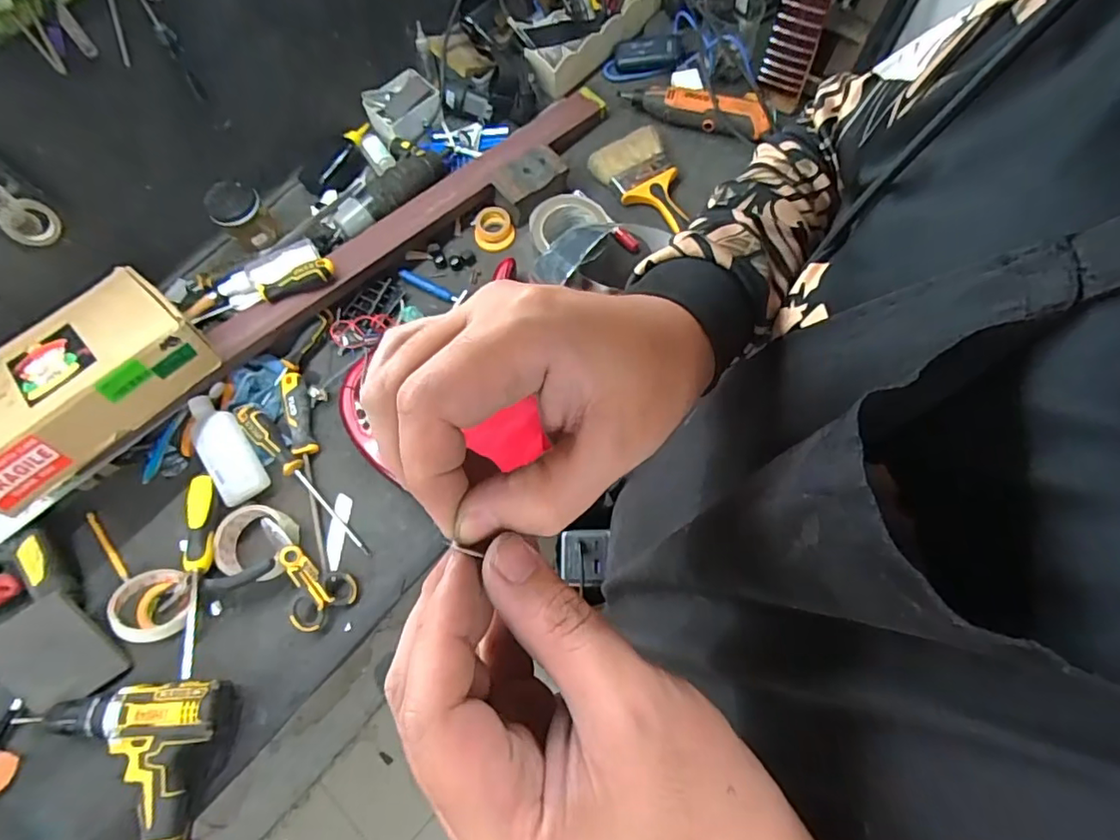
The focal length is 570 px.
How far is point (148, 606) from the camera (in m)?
0.64
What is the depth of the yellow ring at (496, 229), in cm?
85.8
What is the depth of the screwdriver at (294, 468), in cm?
72.7
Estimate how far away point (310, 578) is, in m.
0.67
